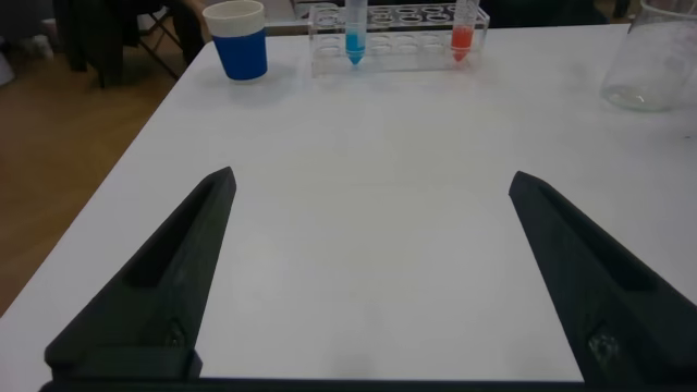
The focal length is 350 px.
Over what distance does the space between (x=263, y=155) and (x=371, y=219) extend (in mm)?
145

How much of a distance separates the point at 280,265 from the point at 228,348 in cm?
7.0

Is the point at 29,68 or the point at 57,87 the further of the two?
the point at 29,68

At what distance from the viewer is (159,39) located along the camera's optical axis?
2.563m

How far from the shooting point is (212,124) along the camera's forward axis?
1.379 ft

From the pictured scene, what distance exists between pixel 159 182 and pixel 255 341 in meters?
0.201

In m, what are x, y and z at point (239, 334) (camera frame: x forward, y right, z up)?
(0.234, -0.069, -0.094)

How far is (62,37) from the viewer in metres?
1.925

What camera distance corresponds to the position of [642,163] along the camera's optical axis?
0.345m

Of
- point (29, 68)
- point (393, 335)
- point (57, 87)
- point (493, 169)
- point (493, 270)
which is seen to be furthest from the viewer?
point (29, 68)

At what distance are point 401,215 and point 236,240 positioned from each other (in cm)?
14.1

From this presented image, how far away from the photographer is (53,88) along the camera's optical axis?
2.127 meters

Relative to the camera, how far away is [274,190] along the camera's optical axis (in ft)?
1.095

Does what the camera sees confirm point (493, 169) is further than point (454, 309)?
Yes

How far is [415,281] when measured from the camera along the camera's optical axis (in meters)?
0.259

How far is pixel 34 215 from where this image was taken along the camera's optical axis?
4.421 feet

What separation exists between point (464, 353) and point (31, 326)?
0.295m

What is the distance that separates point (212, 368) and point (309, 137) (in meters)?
0.250

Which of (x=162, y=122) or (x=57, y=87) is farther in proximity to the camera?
(x=57, y=87)

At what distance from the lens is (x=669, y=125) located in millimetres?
390

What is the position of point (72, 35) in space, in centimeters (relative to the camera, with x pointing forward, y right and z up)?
(191.4, -148.5, 87.7)

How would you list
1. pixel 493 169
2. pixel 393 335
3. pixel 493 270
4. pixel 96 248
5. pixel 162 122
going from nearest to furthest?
pixel 393 335 → pixel 493 270 → pixel 96 248 → pixel 493 169 → pixel 162 122

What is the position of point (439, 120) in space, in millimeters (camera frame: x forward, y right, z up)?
(412, 114, 87)
